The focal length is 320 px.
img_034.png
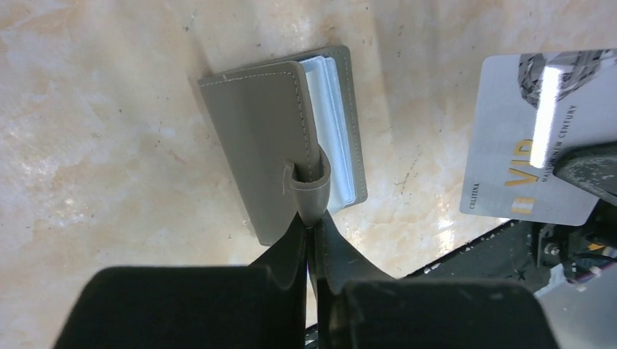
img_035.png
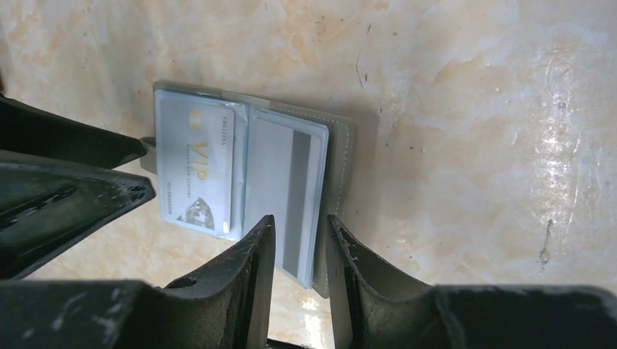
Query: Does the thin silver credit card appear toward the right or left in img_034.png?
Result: right
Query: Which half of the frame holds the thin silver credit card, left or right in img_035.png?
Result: left
